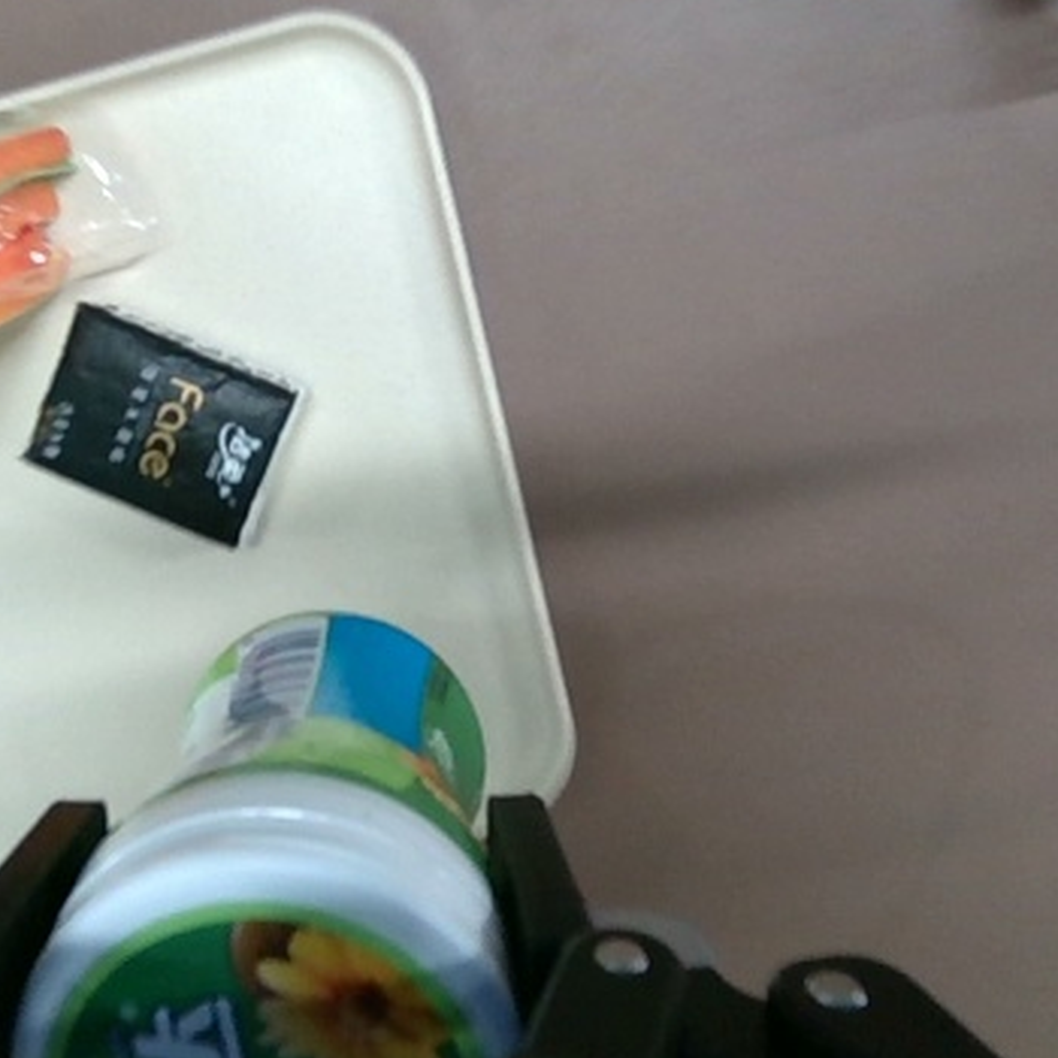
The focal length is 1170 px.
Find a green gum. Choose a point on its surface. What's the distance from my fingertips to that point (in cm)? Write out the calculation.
Where the fingertips would meet: pixel (303, 840), depth ≈ 15.5 cm
Green gum: pixel (303, 923), depth ≈ 11.0 cm
Forward = object depth − fingertip depth = 11.0 − 15.5 = -4.5 cm
Right of the fingertips ≈ 0.3 cm
Down from the fingertips ≈ -0.7 cm
Total distance = √(forward² + right² + down²) = √((-4.5)² + 0.3² + (-0.7)²) = 4.6 cm
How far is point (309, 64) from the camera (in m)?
0.360
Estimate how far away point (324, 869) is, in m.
0.112
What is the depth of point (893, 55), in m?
0.345
